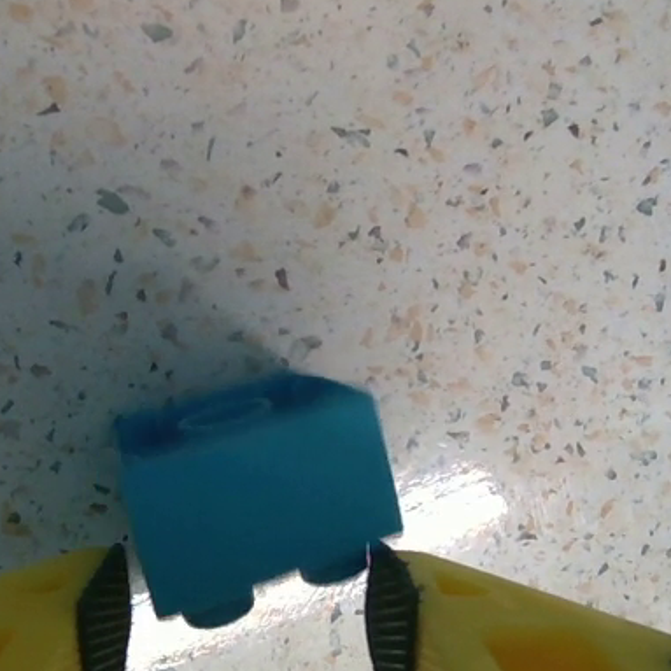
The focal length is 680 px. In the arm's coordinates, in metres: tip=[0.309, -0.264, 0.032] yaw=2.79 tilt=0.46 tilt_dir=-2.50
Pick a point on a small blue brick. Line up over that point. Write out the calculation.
Small blue brick: pixel (258, 482)
Going straight down, the gripper lands at: (249, 584)
Gap right in the image ~ -0.001 m
Gap up in the image ~ 0.017 m
Image right, in the arm's axes = (cos(yaw), sin(yaw)) = (cos(2.79), sin(2.79)) = (-0.939, 0.344)
Image up, in the arm's axes = (-sin(yaw), cos(yaw)) = (-0.344, -0.939)
Move = gap right * image right + gap up * image up = -0.001 * (-0.939, 0.344) + 0.017 * (-0.344, -0.939) = (-0.005, -0.016) m
New position = tip + move = (0.309, -0.264) + (-0.005, -0.016) = (0.304, -0.280) m
Length of the move = sqrt((-0.005)**2 + (-0.016)**2) = 0.017 m
Lined up already (within 0.02 m)? 0.017 < 0.02, so yes
